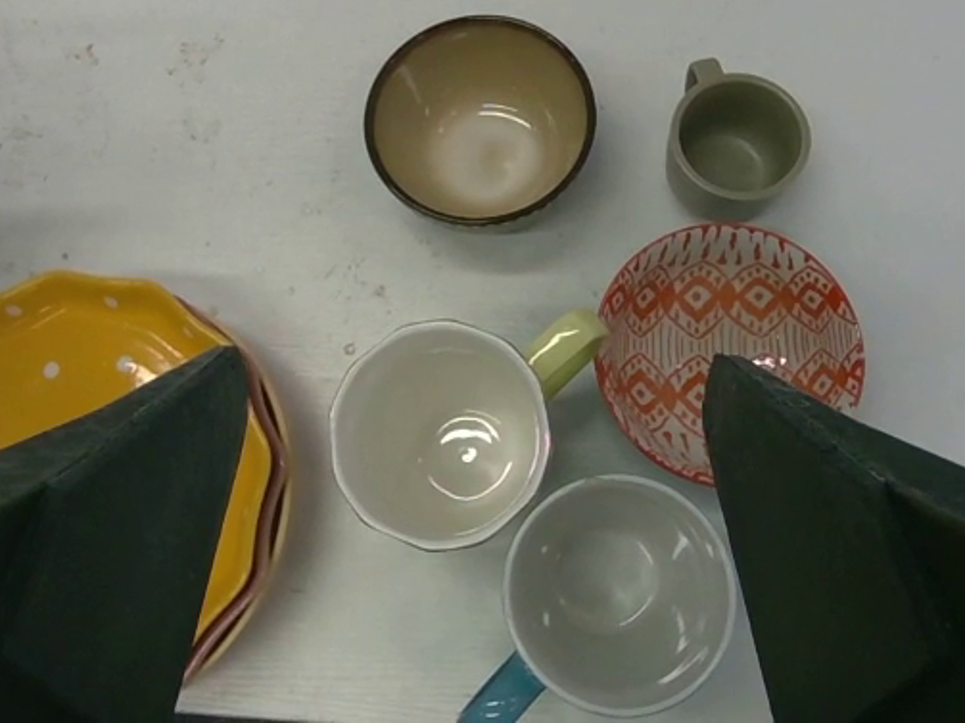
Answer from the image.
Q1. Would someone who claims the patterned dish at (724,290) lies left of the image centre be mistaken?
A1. yes

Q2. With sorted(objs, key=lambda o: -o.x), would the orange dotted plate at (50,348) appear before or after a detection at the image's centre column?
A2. after

